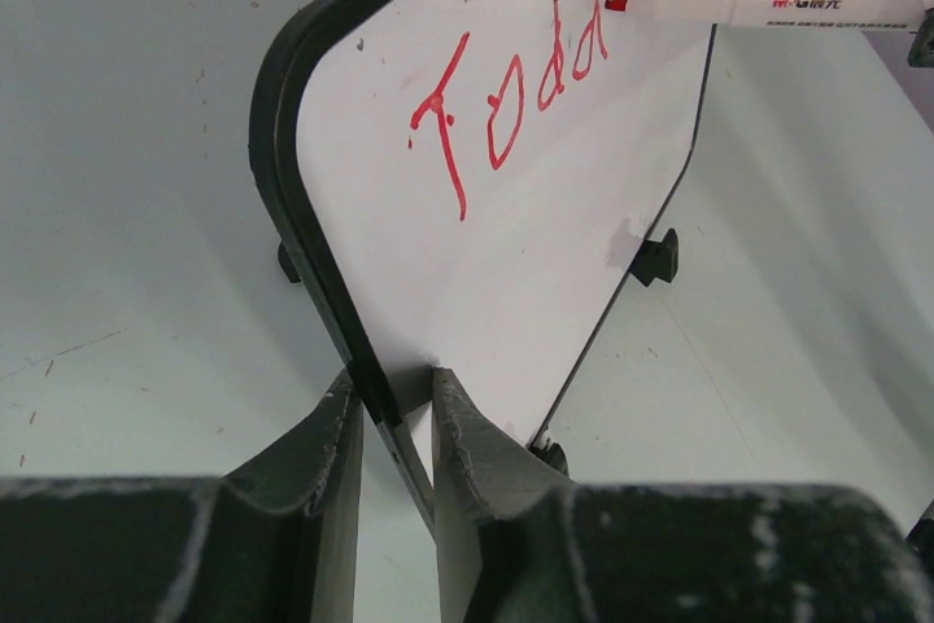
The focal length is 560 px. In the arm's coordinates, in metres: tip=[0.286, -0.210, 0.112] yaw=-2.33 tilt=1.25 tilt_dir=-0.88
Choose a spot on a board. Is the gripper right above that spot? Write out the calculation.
Board: at (474, 129)
Going straight down, the gripper lands at: (320, 438)
Offset right in the picture ≈ 0.002 m
Offset up in the picture ≈ 0.049 m
Picture right, in the arm's axes = (cos(yaw), sin(yaw)) = (cos(-2.33), sin(-2.33)) = (-0.688, -0.725)
Picture up, in the arm's axes = (-sin(yaw), cos(yaw)) = (0.725, -0.688)
Move = offset right · picture right + offset up · picture up = 0.002 · (-0.688, -0.725) + 0.049 · (0.725, -0.688) = (0.034, -0.035) m
New position = tip + move = (0.286, -0.210) + (0.034, -0.035) = (0.320, -0.245) m
Distance to move = √(0.034² + (-0.035)²) = 0.049 m
Lined up (within 0.02 m)? 0.049 ≥ 0.02, so no
